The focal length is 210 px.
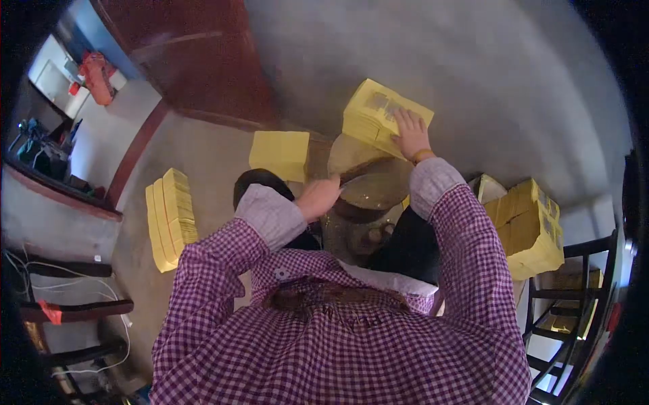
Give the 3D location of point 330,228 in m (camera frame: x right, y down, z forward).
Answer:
(0.040, 0.105, 0.836)

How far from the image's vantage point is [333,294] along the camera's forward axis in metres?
0.359

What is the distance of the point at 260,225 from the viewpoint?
0.340 metres

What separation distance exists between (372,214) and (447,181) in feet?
1.636

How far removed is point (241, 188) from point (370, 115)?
1.170 feet

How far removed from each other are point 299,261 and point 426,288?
0.289 meters

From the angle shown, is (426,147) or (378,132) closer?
(426,147)

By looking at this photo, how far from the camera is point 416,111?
0.483m

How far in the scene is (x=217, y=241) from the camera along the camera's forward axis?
11.39 inches

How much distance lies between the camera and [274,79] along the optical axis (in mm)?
708

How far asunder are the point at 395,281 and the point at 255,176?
15.07 inches

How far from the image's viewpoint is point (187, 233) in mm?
760

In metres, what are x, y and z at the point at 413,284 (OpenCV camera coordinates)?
(0.198, 0.176, 0.387)

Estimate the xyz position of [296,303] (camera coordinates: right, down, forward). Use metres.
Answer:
(-0.044, 0.189, 0.356)

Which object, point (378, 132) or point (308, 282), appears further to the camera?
point (378, 132)

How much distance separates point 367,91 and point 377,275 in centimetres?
46.4

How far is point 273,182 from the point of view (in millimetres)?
460

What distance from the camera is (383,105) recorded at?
488 mm

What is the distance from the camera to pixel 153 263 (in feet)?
2.392

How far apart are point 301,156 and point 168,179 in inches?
25.45
